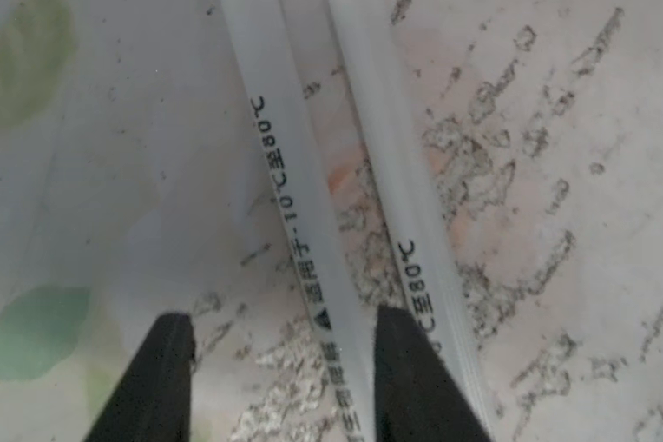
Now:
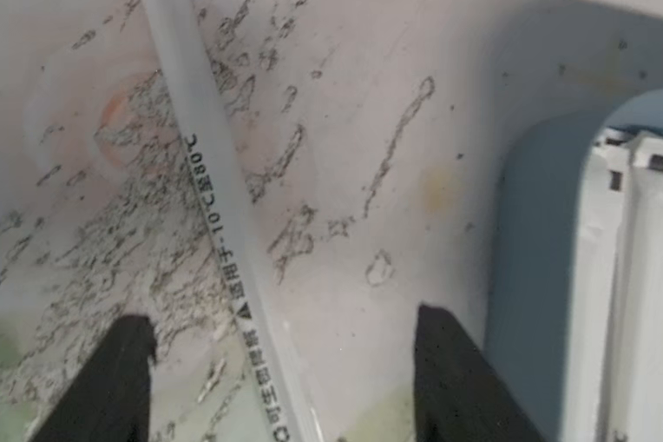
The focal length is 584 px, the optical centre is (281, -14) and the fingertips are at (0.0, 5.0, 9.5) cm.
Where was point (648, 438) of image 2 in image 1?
out of view
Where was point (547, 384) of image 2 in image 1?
out of view
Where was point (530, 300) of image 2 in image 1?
out of view
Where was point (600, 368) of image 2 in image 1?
out of view
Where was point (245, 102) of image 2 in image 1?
[499, 195]
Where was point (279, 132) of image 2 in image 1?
[541, 238]
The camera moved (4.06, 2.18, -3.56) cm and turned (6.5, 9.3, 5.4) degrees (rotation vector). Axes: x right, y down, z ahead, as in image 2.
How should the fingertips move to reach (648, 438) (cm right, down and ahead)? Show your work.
Match in image 1: out of view, so can't triangulate
Estimated depth ≈ 15.5 cm
Right of the camera ≈ 9.8 cm
Down from the camera ≈ 11.2 cm
From the fingertips = (right, down, depth) - fingertips = (9.8, 11.2, 15.5) - (0.0, 5.0, 9.5) = (9.8, 6.2, 6.0) cm
Between the fingers? no
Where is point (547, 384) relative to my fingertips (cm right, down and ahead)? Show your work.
Match in image 1: out of view, so can't triangulate
Estimated depth ≈ 14.5 cm
Right of the camera ≈ 6.6 cm
Down from the camera ≈ 9.2 cm
From the fingertips = (right, down, depth) - fingertips = (6.6, 9.2, 14.5) - (0.0, 5.0, 9.5) = (6.6, 4.2, 5.0) cm
Between the fingers? no
